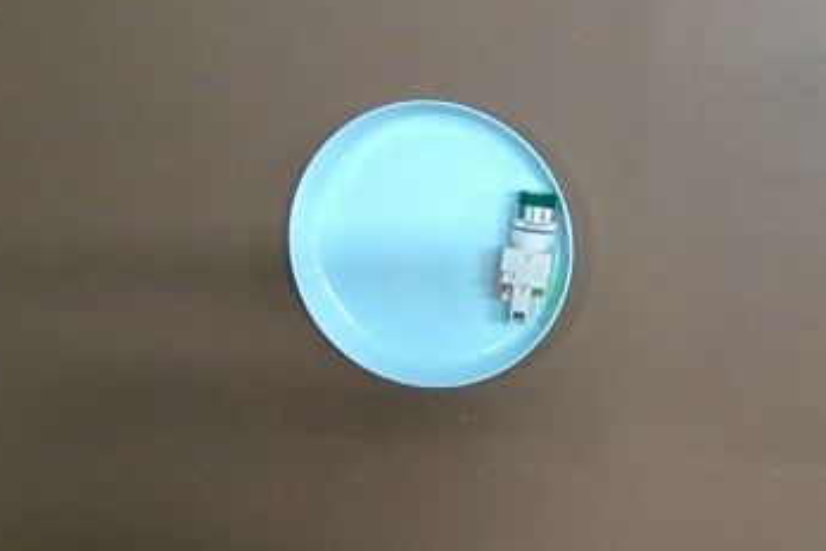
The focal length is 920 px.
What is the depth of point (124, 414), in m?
0.65
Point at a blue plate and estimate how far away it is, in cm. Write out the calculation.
Location: (404, 200)
Opposite edges: (431, 100), (431, 385)
Apparent span = 385 − 100 = 285 px
Physical span ≈ 18.5 cm
Distance from the camera = focal length × physical span / apparent span = 920 × 18.5 / 285 = 59.7 cm
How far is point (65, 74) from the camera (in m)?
0.61
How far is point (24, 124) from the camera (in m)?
0.62
